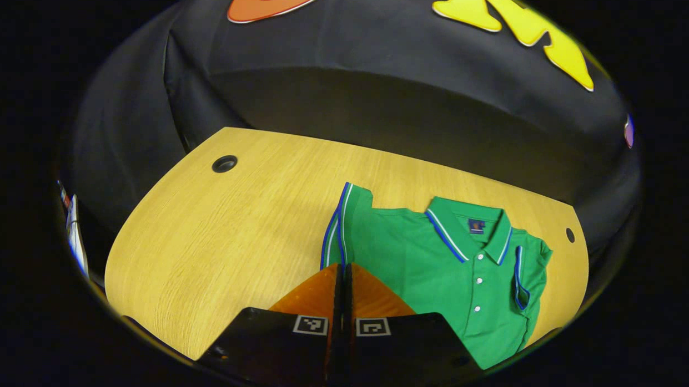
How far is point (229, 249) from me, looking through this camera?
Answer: 7.1 inches
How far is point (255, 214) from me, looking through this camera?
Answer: 8.5 inches
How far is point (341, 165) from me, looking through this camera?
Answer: 11.3 inches
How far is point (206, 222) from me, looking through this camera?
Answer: 7.9 inches
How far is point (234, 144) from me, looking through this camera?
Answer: 13.1 inches
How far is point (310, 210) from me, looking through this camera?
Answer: 8.8 inches
